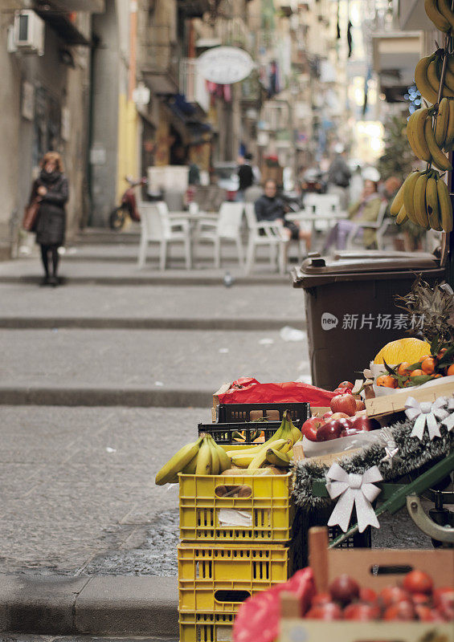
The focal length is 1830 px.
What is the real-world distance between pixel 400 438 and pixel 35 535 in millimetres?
3268

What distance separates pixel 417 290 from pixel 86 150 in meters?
38.5

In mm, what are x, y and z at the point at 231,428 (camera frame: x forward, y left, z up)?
(6953, -18, -409)

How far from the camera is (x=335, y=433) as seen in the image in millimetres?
6164

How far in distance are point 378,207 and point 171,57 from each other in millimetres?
25132

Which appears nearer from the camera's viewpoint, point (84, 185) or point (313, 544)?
point (313, 544)

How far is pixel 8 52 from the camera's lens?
31141 mm

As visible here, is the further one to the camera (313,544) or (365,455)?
(365,455)

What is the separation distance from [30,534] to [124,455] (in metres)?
2.93

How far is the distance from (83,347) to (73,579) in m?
11.2

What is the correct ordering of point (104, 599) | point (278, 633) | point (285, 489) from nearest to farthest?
point (278, 633)
point (285, 489)
point (104, 599)

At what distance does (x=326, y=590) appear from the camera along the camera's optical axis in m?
3.99

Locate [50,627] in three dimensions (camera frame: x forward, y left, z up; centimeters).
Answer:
(719, 70, -121)

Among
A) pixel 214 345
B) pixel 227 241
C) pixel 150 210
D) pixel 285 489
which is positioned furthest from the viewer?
pixel 227 241

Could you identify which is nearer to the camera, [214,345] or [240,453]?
[240,453]

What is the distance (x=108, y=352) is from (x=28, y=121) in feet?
54.9

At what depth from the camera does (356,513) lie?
580 centimetres

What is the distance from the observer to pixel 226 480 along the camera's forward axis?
18.8ft

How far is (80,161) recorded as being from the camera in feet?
142

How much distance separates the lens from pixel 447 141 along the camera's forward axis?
7969 mm

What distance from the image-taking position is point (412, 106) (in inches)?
1358

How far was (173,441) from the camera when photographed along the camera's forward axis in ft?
40.5

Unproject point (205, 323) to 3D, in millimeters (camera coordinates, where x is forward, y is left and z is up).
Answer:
(20797, 247, -23)
